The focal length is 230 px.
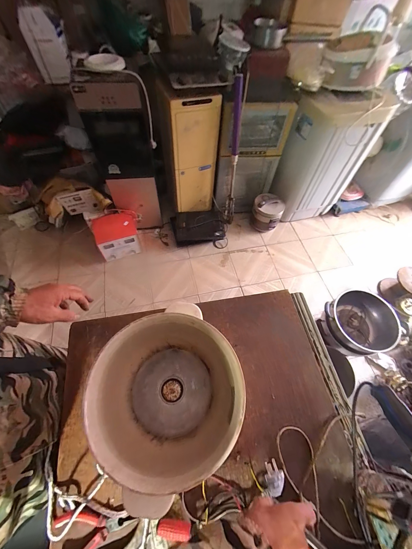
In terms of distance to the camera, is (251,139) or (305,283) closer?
(251,139)

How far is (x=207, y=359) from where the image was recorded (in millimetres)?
484

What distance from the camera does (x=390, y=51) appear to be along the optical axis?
986mm

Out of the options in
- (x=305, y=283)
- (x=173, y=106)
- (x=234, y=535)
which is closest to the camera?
(x=234, y=535)

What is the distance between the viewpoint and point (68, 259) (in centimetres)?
156.3

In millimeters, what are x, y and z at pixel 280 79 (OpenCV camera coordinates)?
(307, -805, 935)

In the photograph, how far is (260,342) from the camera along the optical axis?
1.875ft

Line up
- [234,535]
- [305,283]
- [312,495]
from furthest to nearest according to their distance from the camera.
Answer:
[305,283], [312,495], [234,535]

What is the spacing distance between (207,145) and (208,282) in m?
0.795

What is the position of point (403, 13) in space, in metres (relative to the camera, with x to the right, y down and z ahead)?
(1.142, -1.509, 1.307)

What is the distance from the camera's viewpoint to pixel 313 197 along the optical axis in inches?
60.15

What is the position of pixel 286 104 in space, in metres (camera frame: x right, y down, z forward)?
(0.387, -0.814, 1.086)

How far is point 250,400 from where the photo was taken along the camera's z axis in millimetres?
509

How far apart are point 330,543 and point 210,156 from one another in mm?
1417

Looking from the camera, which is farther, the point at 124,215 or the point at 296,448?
the point at 124,215

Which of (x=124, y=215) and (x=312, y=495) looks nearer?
(x=312, y=495)

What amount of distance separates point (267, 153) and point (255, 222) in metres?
0.471

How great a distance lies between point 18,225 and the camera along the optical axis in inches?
60.90

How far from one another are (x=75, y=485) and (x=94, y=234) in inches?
53.36

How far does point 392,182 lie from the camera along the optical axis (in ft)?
5.314

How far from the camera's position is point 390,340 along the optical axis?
1086 millimetres

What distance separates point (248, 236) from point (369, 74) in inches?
38.90

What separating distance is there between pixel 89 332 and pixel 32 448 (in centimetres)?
23.9
